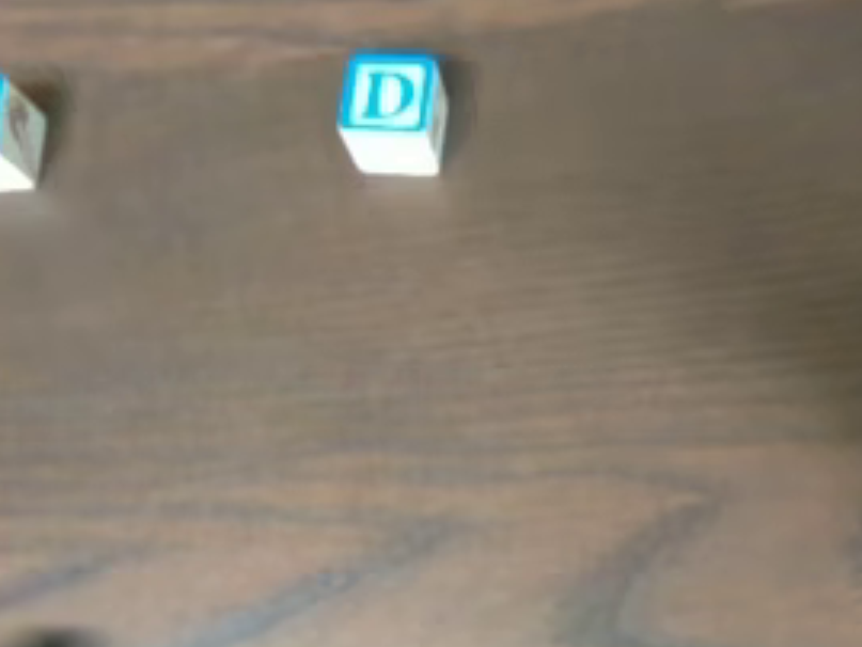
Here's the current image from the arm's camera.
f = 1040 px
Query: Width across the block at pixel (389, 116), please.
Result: My estimate is 3.5 cm.
